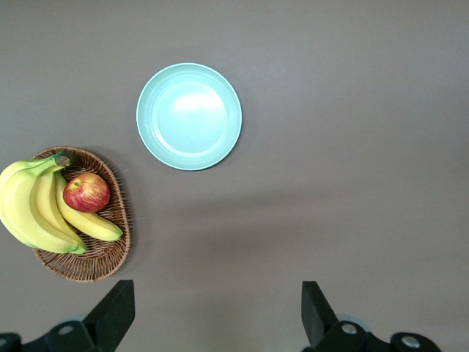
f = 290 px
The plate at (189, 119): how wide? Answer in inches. About 7.7 in.
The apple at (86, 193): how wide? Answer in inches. About 2.9 in.
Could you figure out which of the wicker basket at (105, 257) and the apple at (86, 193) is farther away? That would be the wicker basket.
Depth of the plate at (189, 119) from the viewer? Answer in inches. 21.6 in or so.
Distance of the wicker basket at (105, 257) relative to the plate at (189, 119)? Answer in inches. They're about 13.2 in apart.
